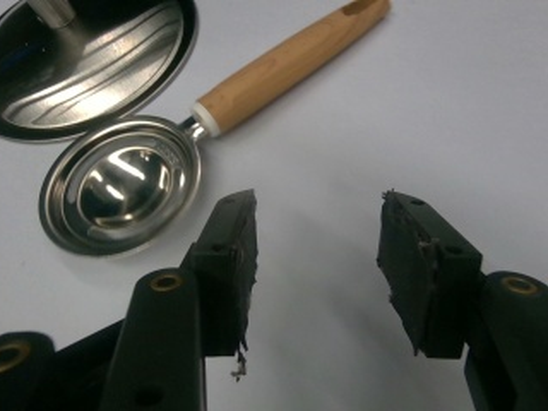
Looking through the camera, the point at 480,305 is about 6.9 centimetres away.
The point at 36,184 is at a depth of 19.1 centimetres.
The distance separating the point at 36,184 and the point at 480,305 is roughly 20.3 centimetres.
